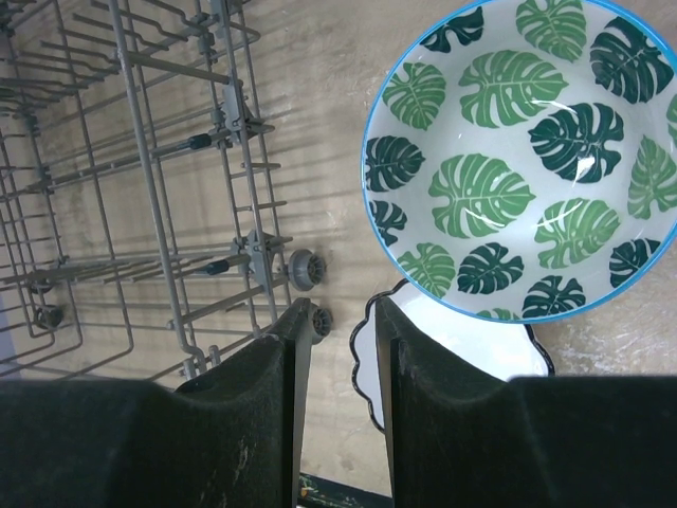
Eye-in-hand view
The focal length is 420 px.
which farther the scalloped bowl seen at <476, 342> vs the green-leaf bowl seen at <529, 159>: scalloped bowl
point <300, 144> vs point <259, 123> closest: point <259, 123>
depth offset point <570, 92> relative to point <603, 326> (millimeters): -97
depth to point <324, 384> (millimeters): 393
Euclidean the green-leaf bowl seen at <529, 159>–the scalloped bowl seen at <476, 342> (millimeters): 162
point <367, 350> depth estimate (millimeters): 309
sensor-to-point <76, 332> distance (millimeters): 598
